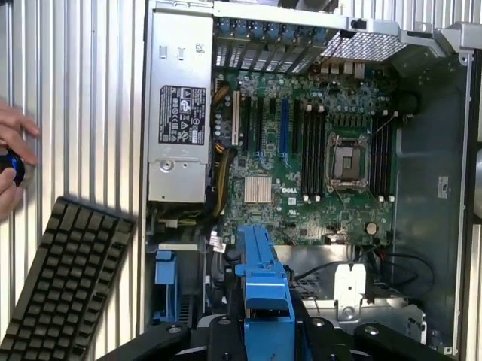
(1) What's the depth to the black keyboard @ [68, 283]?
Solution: I'd say 44.7 cm.
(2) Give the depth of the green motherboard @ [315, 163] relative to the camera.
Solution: The green motherboard @ [315, 163] sits about 50.3 cm away.
